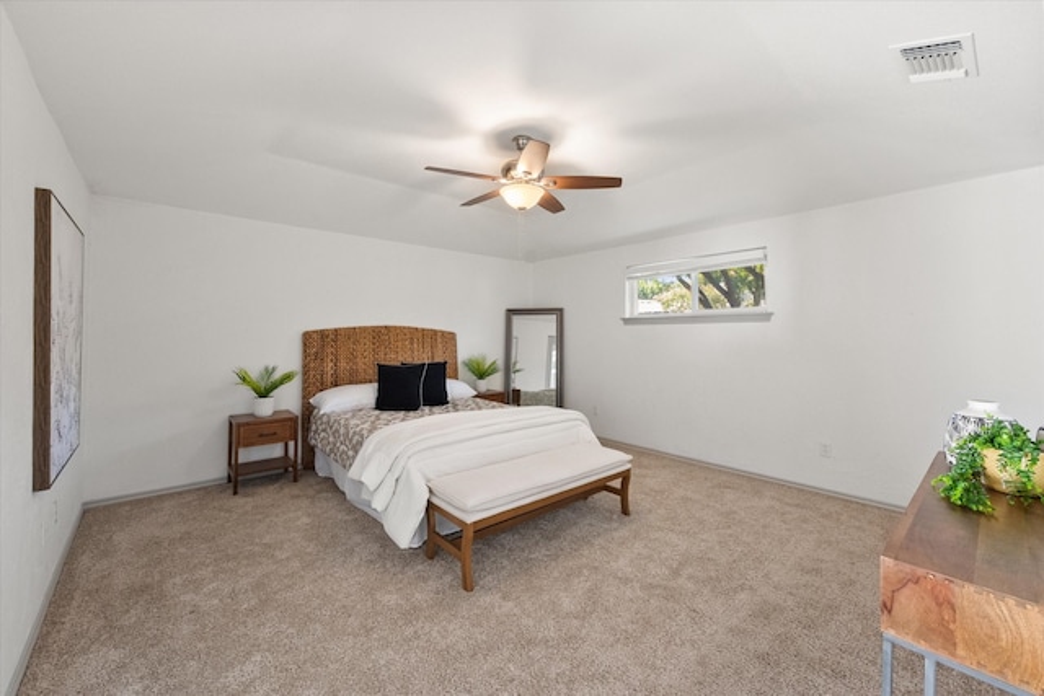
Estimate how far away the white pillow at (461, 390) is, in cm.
456.2
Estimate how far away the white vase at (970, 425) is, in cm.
156.6
